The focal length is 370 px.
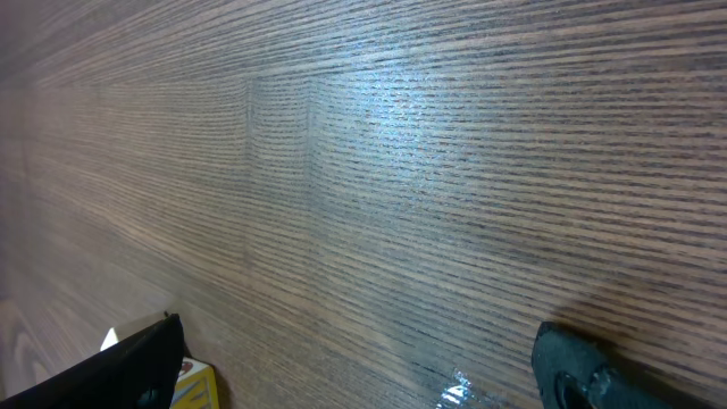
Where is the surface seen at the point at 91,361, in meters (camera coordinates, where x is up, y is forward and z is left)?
(-0.030, 0.068, 0.050)

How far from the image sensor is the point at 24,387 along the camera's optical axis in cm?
49.1

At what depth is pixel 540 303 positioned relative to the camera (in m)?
0.094

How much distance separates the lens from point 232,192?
15.6 centimetres

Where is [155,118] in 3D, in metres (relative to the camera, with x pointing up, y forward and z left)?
(0.042, 0.180, 0.101)

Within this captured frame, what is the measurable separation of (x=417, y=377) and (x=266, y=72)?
118 millimetres

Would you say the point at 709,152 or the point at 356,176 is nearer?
the point at 709,152

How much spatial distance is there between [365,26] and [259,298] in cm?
11.4

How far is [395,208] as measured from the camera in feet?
0.371

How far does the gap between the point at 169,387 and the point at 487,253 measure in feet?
0.285

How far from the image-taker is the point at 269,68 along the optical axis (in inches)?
5.23

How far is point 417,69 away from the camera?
102mm

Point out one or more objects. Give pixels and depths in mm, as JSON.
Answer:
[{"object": "yellow-faced cube", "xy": [194, 384], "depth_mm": 185}]

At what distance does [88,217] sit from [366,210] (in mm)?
246

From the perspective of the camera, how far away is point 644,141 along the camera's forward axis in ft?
0.252

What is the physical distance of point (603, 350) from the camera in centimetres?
8.7

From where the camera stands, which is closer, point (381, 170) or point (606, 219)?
point (606, 219)

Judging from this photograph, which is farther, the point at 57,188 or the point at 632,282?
the point at 57,188
